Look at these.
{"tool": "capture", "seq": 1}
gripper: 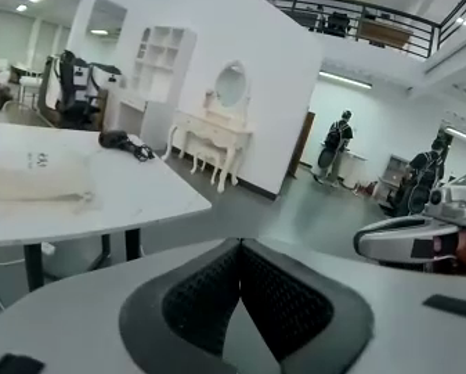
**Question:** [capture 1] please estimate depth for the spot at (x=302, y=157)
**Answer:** 509 cm

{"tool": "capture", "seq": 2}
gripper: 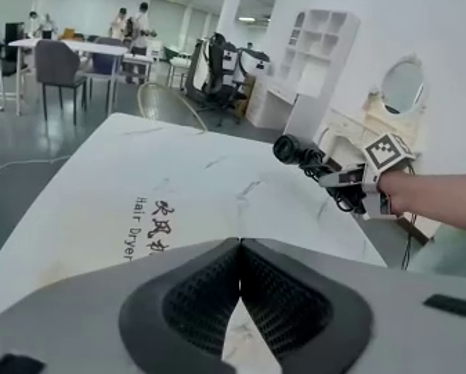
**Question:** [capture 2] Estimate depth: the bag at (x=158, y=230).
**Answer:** 30 cm

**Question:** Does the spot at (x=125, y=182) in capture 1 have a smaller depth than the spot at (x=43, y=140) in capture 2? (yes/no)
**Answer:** yes

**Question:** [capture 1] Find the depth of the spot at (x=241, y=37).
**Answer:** 240 cm

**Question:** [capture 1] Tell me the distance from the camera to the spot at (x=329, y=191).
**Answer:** 390 cm

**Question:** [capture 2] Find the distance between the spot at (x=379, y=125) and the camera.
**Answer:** 192 cm

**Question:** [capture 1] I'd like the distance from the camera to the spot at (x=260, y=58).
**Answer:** 239 cm

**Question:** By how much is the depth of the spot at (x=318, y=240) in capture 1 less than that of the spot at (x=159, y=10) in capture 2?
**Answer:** 177 cm

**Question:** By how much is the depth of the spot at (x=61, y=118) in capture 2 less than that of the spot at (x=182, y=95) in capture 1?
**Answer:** 119 cm

